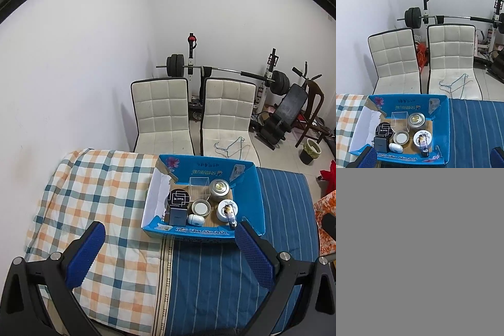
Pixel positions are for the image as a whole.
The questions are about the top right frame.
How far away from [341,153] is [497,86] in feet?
5.563

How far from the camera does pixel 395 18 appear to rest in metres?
1.854

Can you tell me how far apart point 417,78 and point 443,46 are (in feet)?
1.105

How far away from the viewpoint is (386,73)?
3.926 feet

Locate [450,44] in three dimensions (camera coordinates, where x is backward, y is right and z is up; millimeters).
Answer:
(-1046, 243, 329)

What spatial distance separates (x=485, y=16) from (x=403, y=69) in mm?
1523

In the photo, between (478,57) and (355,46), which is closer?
(355,46)

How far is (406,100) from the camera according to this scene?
0.510 metres

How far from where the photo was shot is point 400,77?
3.879 feet

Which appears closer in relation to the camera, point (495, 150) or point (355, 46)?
point (495, 150)

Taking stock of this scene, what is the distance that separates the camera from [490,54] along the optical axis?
71.88 inches

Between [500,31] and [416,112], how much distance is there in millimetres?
1695

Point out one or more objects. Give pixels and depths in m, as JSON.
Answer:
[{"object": "blue pinstriped cloth", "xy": [478, 157], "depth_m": 0.394}]

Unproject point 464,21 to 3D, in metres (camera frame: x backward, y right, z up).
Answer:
(-1.747, 0.607, 0.940)

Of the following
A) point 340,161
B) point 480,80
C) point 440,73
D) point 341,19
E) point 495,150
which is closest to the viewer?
point 495,150

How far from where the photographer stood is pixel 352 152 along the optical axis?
0.366 m

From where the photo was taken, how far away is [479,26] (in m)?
1.774

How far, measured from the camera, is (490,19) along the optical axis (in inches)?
58.03
